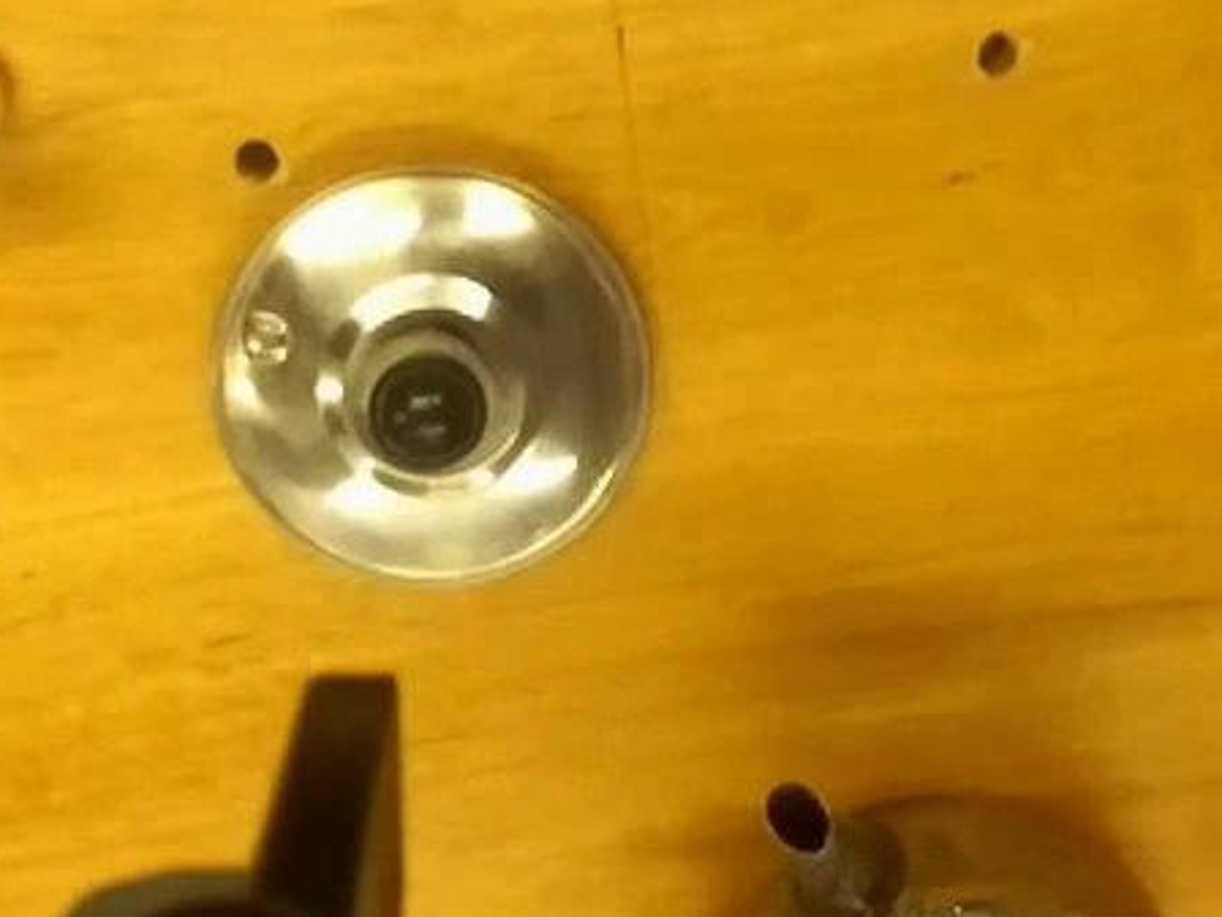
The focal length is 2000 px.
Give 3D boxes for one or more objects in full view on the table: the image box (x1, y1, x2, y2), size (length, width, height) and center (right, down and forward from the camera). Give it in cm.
1. silver metal lid: [215, 171, 650, 582], [8.9, 8.8, 3.0], [-3.8, -1.7, 42.8] cm

